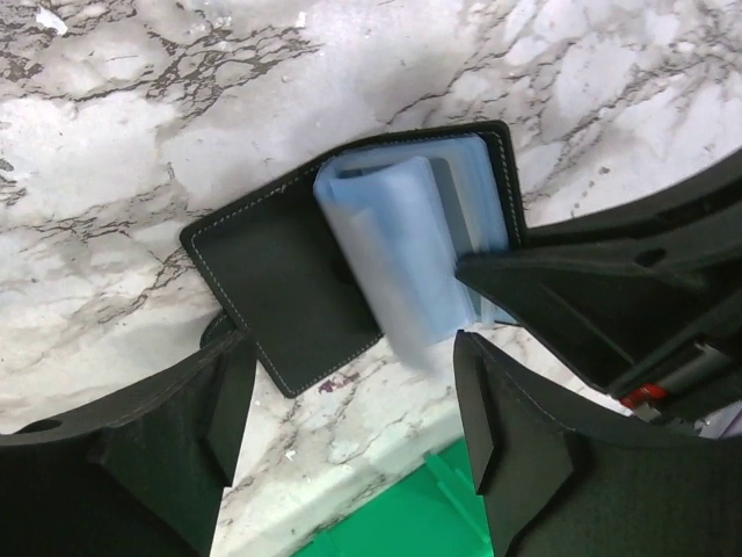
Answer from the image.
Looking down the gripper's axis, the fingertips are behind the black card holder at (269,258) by 61mm.
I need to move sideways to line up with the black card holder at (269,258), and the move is 41mm left.
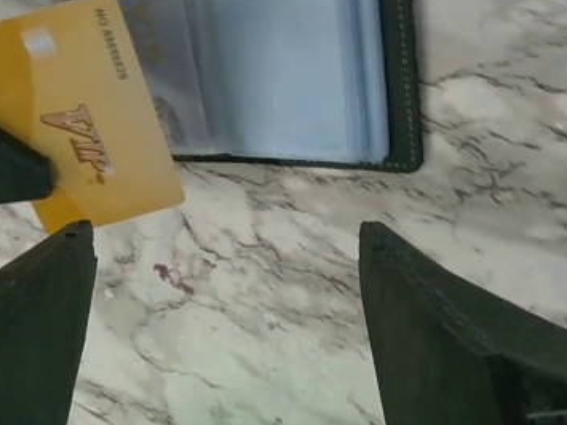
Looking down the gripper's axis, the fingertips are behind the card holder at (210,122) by 95mm.
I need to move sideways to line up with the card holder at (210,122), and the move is 10mm left.
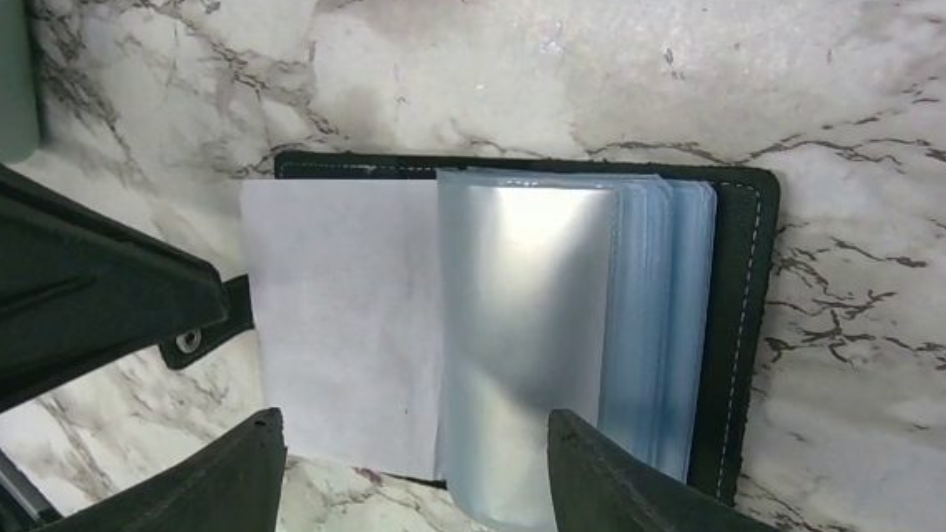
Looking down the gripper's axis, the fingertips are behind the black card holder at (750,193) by 28mm.
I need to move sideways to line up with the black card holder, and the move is 71mm right.
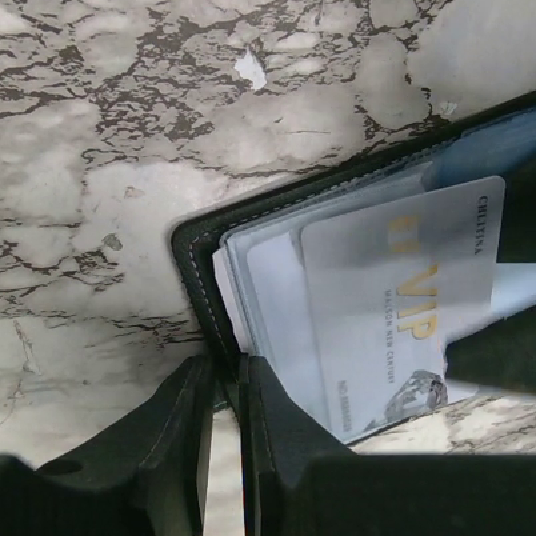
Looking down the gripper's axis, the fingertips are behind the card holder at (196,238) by 13mm.
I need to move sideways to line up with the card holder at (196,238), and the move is 6mm left.
